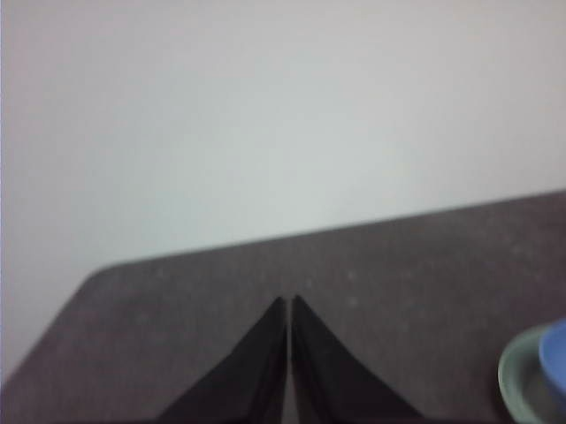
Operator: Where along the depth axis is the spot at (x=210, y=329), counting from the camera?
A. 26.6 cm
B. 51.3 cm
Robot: B. 51.3 cm
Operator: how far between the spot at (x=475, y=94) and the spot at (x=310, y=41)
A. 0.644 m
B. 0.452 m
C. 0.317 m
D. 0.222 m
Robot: C. 0.317 m
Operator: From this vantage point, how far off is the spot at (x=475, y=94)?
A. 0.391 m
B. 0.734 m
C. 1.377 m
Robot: B. 0.734 m
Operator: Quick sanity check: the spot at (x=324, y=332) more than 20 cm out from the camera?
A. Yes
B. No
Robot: B. No
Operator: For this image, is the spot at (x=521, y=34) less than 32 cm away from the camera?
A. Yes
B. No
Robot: B. No
